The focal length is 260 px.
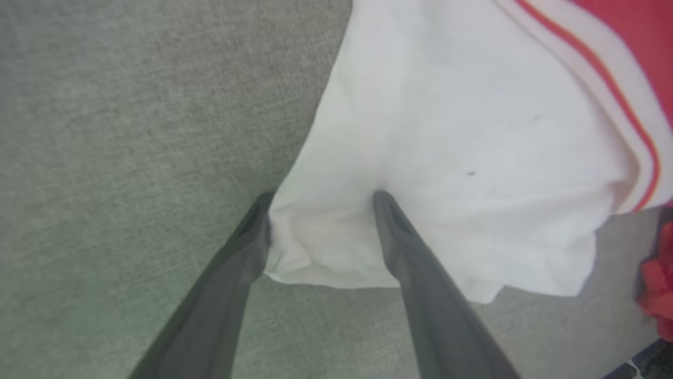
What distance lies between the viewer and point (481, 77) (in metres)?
0.098

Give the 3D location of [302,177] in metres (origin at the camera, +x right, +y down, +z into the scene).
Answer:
(-0.011, -0.001, 0.092)

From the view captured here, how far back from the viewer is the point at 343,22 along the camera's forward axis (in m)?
0.083

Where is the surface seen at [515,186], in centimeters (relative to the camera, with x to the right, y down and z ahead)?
(7.9, 0.2, 11.0)

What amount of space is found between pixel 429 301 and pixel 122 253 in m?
0.102

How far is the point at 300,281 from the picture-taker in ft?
0.332

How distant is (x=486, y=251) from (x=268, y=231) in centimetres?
9.8

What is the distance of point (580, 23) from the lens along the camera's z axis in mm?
95

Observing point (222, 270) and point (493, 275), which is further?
point (493, 275)

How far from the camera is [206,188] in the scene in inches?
3.46

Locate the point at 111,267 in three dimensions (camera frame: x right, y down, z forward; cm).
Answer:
(-8.0, 3.1, 8.9)

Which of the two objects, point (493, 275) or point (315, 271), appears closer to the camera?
point (315, 271)

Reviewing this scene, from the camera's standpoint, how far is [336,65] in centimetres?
8.6

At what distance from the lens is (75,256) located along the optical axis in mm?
86

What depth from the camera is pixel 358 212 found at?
102mm

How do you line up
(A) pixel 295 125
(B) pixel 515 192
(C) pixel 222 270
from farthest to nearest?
1. (B) pixel 515 192
2. (A) pixel 295 125
3. (C) pixel 222 270

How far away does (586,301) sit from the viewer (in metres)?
0.142

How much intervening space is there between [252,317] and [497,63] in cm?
14.0

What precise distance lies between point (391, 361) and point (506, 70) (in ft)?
0.466

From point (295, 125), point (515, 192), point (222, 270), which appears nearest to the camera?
point (222, 270)

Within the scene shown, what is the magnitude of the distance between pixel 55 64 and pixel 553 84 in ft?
0.588
